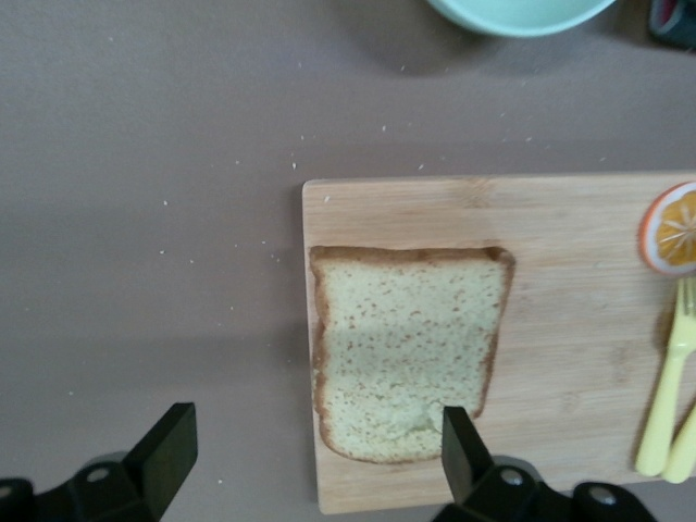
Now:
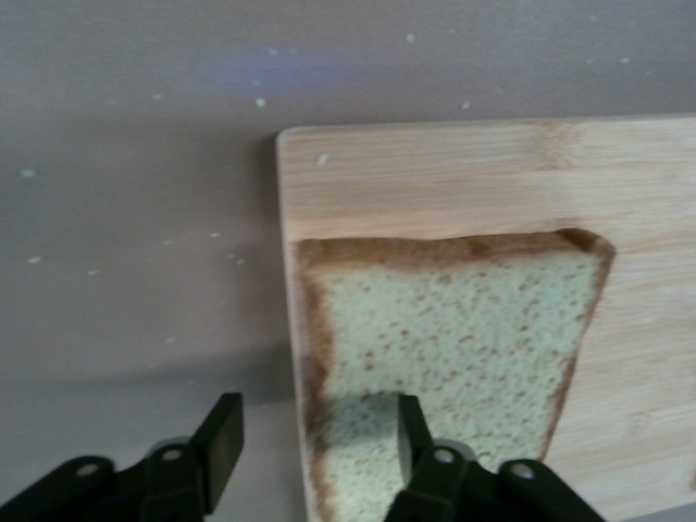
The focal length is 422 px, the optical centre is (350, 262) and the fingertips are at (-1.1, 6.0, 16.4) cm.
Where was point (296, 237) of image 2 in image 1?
[310, 244]
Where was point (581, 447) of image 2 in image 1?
[523, 416]
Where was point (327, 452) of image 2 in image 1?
[325, 384]
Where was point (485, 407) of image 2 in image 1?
[433, 364]
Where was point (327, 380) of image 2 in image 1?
[325, 332]
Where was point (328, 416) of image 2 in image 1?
[326, 357]
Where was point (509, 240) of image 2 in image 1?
[443, 251]
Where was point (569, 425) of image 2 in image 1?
[510, 396]
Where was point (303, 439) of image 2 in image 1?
[312, 378]
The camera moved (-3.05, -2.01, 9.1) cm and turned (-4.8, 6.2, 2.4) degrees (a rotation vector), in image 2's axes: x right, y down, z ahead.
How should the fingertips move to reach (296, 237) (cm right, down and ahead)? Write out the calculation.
Same point in image 1: (310, 244)
Lens distortion: small
Corrected for the turn = (310, 244) rotated by (4.8, -6.2, -2.4) degrees = (261, 210)
Parallax in x = 261 - 296 = -35 px
Pixels from centre = 261 - 350 = -89 px
Depth = (focal length * move right - pixels from centre * move ahead) / parallax = (422 * (-3.05) - (-89) * 9.1) / (-35) = (-1287.1 - (-809.9)) / (-35) = -477.2 / (-35) = 13.6 cm
Right of the camera = (x - centre x) * depth / focal length = (296 - 350) * 13.6 / 422 = -1.7 cm
Down from the camera = (y - centre y) * depth / focal length = (237 - 262) * 13.6 / 422 = -0.8 cm
From the fingertips = (right, down, depth) - fingertips = (-1.7, -0.8, 13.6) - (-1.1, 6.0, 16.4) = (-0.6, -6.8, -2.8) cm
Between the fingers? no
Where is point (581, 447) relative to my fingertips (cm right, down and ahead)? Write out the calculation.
Same point in image 1: (523, 416)
Lens distortion: small
Corrected for the turn = (523, 416) rotated by (4.8, -6.2, -2.4) degrees = (473, 366)
Parallax in x = 473 - 581 = -108 px
Pixels from centre = 473 - 350 = 123 px
Depth = (focal length * move right - pixels from centre * move ahead) / parallax = (422 * (-3.05) - 123 * 9.1) / (-108) = (-1287.1 - 1119.3) / (-108) = -2406.4 / (-108) = 22.3 cm
Right of the camera ≈ 12.3 cm
Down from the camera ≈ 9.9 cm
From the fingertips = (right, down, depth) - fingertips = (12.3, 9.9, 22.3) - (-1.1, 6.0, 16.4) = (13.4, 3.9, 5.9) cm
Between the fingers? no
